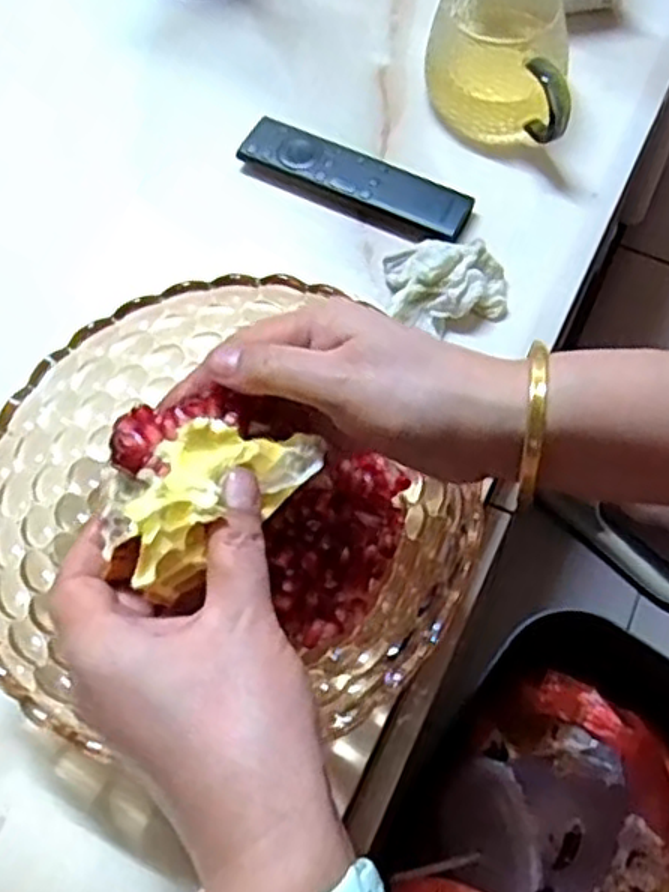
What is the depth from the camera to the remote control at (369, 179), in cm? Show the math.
Edges: (245, 138), (465, 227)
Physical span across the line of sight ≈ 15.6 cm
Span in the image = √((465 - 245)² + (227 - 138)²) = 237 px
Focal length ≈ 860 px
Depth = focal length × physical span / span in the image = 860 × 15.6 / 237 = 56.6 cm
